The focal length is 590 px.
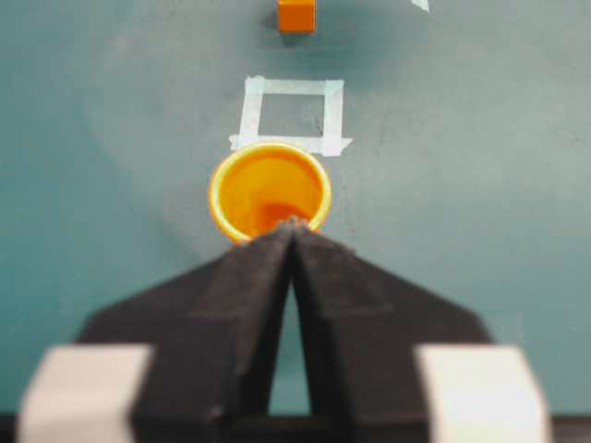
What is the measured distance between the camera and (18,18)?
0.429 m

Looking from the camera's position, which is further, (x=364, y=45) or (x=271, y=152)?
(x=364, y=45)

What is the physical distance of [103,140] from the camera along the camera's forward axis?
36.8 centimetres

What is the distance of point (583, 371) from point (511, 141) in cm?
14.1

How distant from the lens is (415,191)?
1.122 ft

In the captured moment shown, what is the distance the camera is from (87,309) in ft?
1.021

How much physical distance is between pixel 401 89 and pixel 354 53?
4.3 centimetres

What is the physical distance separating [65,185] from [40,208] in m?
0.020

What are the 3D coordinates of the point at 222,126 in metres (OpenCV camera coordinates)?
(-0.040, -0.057, 0.370)

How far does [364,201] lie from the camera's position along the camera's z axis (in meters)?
0.339

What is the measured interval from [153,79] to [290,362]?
212 mm

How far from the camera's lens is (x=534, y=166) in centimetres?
34.7

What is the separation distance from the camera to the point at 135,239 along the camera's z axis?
332 mm

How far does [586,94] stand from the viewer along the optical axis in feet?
1.228

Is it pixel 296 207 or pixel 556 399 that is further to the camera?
pixel 296 207

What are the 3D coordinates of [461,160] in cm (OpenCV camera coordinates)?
(10.6, -3.4, 35.2)

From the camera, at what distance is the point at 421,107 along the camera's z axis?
37.3cm

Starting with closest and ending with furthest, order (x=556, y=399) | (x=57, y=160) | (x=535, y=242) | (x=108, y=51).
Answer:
(x=556, y=399) < (x=535, y=242) < (x=57, y=160) < (x=108, y=51)

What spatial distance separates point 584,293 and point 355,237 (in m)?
0.123

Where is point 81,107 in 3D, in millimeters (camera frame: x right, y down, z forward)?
(-132, -71, 382)

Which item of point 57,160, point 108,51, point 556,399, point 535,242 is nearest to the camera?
point 556,399

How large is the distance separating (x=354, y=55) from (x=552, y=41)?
136 millimetres

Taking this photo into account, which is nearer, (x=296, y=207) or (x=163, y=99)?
(x=296, y=207)
